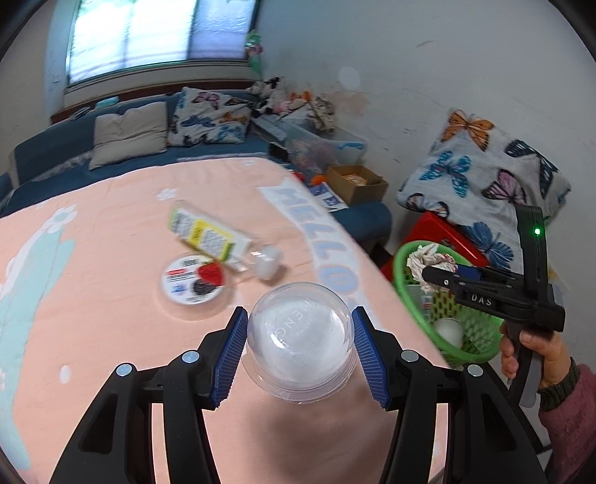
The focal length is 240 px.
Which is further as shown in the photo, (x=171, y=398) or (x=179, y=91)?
(x=179, y=91)

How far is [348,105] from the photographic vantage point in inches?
48.09

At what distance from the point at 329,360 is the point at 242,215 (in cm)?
31.0

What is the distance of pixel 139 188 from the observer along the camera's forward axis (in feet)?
1.324

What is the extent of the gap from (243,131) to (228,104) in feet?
0.869

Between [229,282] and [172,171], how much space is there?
1.152 ft

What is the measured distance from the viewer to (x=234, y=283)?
281mm

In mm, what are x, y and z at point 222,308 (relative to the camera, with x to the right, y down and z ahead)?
(-86, 75, 250)

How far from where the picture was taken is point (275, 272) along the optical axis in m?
0.282

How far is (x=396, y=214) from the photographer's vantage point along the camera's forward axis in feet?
3.769

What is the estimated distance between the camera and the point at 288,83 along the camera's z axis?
1614 millimetres

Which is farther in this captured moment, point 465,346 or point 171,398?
point 465,346

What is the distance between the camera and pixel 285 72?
5.274ft

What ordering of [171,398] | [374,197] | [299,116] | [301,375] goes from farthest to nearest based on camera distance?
1. [299,116]
2. [374,197]
3. [301,375]
4. [171,398]

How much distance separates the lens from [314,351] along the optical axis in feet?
0.399

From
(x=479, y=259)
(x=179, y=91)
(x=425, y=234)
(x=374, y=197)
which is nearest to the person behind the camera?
(x=479, y=259)

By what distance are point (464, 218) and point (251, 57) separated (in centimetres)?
219.1

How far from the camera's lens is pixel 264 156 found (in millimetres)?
1385

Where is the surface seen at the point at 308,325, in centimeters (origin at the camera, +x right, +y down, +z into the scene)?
(0.6, 4.8, 13.2)

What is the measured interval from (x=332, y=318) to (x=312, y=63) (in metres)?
1.808

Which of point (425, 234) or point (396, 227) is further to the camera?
point (396, 227)

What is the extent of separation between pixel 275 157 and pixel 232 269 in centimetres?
123.7

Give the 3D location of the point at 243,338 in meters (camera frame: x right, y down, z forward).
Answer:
(-0.027, 0.048, 0.108)
